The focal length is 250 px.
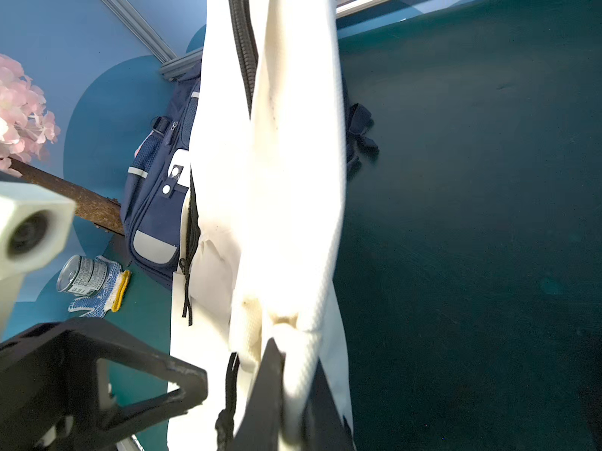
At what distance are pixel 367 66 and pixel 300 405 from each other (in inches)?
19.60

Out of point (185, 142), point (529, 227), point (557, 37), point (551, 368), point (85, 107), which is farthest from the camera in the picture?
point (85, 107)

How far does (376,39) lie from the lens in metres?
0.47

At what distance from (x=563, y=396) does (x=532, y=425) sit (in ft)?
0.10

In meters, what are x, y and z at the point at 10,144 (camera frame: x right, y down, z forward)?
(-0.442, -0.114, 0.339)

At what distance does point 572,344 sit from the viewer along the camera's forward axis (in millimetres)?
217

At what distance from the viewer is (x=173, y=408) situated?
139mm

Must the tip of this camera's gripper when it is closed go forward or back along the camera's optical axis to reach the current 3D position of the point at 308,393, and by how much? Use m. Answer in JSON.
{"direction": "back", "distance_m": 0.024}

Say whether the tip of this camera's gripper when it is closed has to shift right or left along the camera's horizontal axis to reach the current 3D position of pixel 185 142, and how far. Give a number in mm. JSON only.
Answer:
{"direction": "left", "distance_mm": 213}

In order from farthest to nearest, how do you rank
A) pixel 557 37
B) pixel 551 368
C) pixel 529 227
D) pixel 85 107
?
pixel 85 107
pixel 557 37
pixel 529 227
pixel 551 368

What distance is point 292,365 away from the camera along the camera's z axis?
0.08 metres

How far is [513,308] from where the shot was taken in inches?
9.44

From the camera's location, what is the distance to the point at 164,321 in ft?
1.39

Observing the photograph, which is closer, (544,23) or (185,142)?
(544,23)

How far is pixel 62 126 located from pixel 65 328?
2.361 ft

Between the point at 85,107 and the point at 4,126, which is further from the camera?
the point at 85,107

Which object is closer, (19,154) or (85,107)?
(19,154)

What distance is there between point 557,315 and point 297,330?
0.26 meters

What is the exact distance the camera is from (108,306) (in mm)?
510

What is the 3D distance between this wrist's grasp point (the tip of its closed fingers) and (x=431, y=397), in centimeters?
20.6

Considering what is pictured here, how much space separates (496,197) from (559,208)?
4.5cm

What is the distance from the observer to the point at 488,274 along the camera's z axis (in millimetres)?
257

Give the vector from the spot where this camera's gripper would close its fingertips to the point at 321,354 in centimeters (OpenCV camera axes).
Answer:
(1.2, -0.3, 0.4)

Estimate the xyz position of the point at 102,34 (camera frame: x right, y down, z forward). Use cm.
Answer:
(-53.0, -47.5, 61.2)

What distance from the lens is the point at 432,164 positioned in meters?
0.33

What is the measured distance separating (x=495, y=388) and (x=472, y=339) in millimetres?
34

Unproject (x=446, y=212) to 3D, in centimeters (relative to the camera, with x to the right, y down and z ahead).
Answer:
(15.8, -1.4, 29.5)
